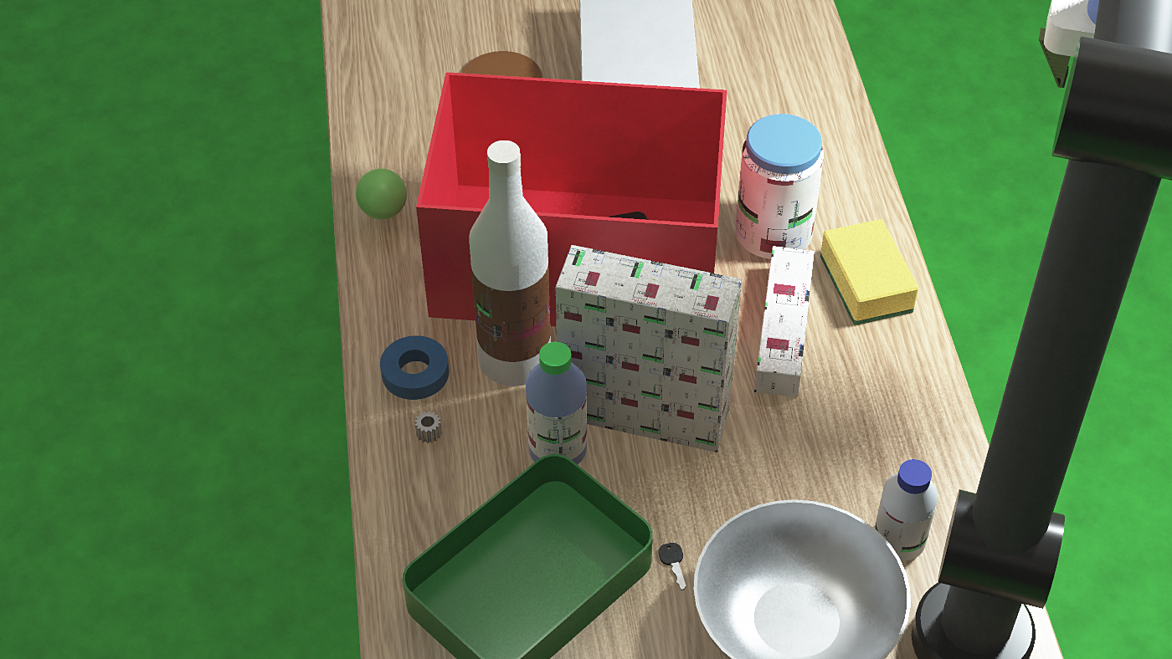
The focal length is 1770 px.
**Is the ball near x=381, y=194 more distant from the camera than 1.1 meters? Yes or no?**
yes

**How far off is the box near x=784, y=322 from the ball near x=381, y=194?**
0.47 meters

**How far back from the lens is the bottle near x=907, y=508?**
1.63 meters

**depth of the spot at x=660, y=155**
1.94 meters

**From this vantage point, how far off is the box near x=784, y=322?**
1.83 meters

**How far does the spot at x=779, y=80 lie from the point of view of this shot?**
2.13 meters

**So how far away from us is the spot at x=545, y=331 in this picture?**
1.79 meters

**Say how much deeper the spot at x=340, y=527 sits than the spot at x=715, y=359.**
0.99 meters

